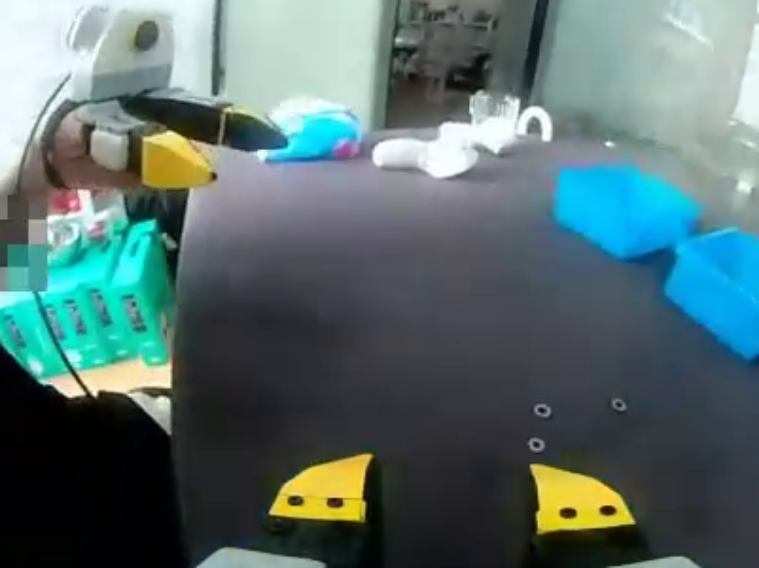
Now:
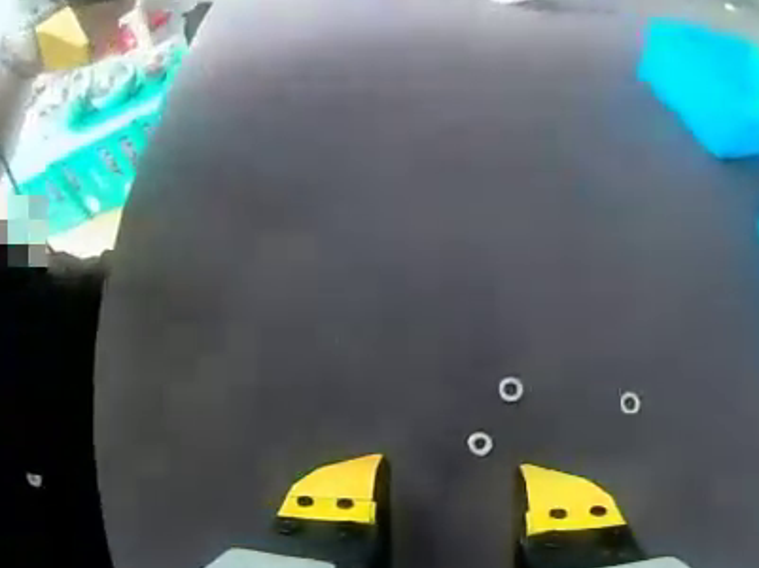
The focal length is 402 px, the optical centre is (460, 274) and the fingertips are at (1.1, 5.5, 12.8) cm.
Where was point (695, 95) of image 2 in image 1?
[595, 216]
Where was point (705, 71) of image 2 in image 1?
[602, 198]
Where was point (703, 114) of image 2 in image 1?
[603, 228]
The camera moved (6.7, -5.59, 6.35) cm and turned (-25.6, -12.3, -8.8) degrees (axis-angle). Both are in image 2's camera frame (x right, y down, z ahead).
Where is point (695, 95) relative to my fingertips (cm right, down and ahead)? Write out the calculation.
In image 1: (595, 216)
Lens distortion: too large to triangulate
Depth by eye ≈ 23.4 cm
Right of the camera ≈ 17.1 cm
Down from the camera ≈ -13.0 cm
Offset = (right, down, depth) − fingertips = (17.1, -13.0, 23.4) − (1.1, 5.5, 12.8) = (16.0, -18.5, 10.6) cm
Between the fingers? no
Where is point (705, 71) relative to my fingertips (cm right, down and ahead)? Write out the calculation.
In image 1: (602, 198)
Lens distortion: too large to triangulate
Depth by eye ≈ 21.6 cm
Right of the camera ≈ 17.1 cm
Down from the camera ≈ -14.3 cm
Offset = (right, down, depth) − fingertips = (17.1, -14.3, 21.6) − (1.1, 5.5, 12.8) = (16.0, -19.8, 8.8) cm
Between the fingers? no
